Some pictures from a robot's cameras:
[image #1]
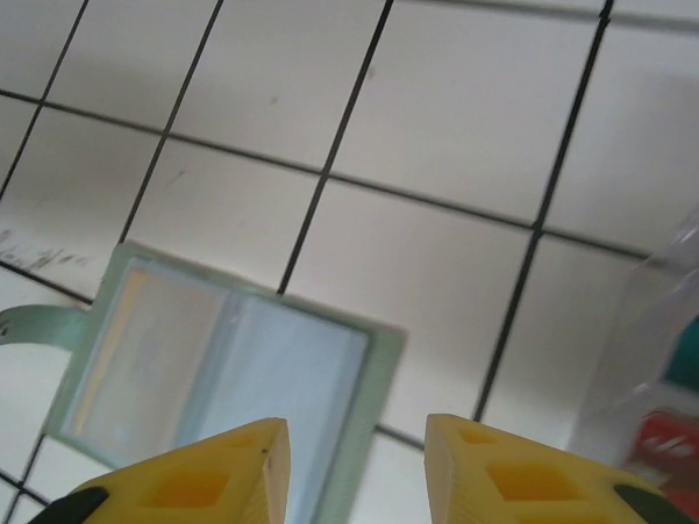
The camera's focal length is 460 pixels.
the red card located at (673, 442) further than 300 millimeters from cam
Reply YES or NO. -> NO.
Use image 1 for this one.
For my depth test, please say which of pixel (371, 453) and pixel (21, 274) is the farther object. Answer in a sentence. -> Pixel (21, 274) is the more distant one.
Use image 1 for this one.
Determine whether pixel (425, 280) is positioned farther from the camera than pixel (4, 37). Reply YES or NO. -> NO.
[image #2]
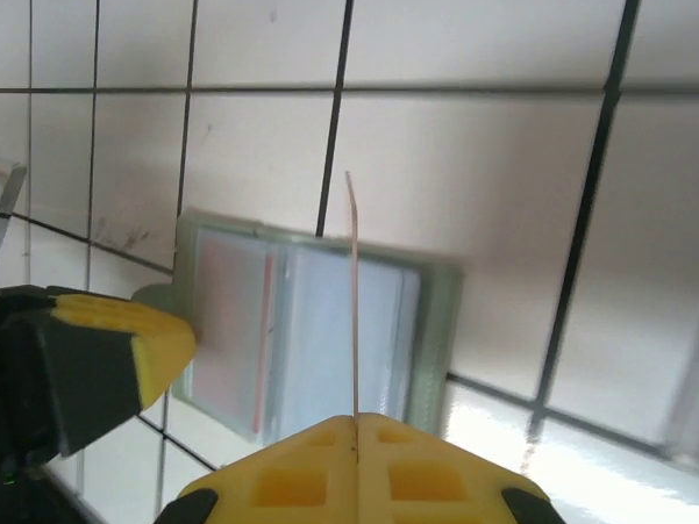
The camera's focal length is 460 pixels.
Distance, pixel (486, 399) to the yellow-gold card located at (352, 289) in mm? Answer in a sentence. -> My estimate is 63 millimeters.
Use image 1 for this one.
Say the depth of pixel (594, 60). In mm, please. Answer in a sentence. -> That's 199 millimeters.
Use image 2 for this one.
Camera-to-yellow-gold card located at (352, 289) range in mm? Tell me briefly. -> About 181 millimeters.
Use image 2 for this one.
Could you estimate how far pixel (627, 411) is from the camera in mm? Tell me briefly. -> Looks like 134 millimeters.
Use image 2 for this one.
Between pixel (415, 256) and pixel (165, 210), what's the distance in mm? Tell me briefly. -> approx 158 millimeters
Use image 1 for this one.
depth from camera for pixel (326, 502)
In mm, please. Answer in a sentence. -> That's 187 millimeters.
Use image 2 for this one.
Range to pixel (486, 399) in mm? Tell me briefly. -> Around 158 millimeters.
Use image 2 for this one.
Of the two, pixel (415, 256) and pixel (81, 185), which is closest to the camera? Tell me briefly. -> Should be pixel (415, 256).
